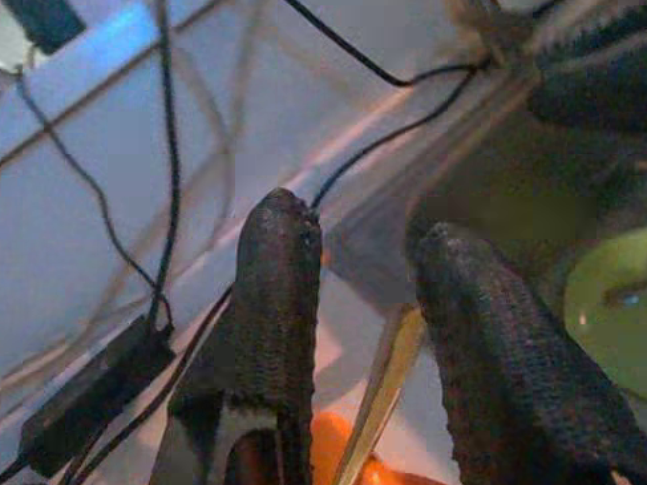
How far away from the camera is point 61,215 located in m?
0.431

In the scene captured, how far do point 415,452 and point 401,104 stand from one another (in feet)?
1.168

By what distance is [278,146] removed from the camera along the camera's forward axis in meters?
0.488

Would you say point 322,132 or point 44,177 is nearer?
point 44,177

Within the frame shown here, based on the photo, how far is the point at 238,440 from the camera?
0.059 metres

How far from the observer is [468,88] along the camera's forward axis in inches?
20.23

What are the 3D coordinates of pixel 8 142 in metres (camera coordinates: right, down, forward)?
(-0.238, -0.075, 0.403)

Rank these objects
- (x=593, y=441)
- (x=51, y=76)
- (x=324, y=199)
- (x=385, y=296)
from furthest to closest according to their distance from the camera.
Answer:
(x=324, y=199), (x=51, y=76), (x=385, y=296), (x=593, y=441)

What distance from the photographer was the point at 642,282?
1.392ft

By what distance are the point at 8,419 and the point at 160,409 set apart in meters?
0.155

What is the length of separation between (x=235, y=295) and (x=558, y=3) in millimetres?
589

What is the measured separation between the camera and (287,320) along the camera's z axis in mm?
70

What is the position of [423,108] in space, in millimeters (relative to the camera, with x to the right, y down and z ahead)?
(96, -129, 513)

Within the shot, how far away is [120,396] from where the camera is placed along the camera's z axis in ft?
1.410

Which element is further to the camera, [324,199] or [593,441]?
[324,199]

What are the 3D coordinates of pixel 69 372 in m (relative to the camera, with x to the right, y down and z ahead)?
(-0.215, 0.111, 0.461)

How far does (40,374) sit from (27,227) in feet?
0.409

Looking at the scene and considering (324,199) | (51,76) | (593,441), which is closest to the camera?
(593,441)

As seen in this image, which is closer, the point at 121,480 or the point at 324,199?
the point at 121,480

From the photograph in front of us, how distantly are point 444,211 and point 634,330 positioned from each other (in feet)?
0.529

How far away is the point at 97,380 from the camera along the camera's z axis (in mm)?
428

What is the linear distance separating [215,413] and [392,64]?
0.494 m

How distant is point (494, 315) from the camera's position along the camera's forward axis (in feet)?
0.233
